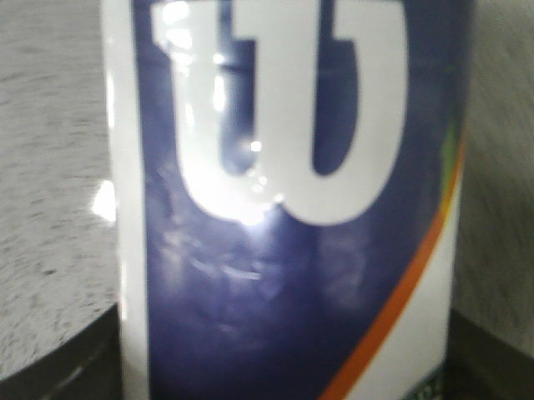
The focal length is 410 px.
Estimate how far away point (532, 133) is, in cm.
18.4
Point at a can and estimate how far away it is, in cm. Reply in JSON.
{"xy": [286, 137], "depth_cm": 6.1}
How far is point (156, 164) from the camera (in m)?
0.063
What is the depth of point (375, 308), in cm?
6.9
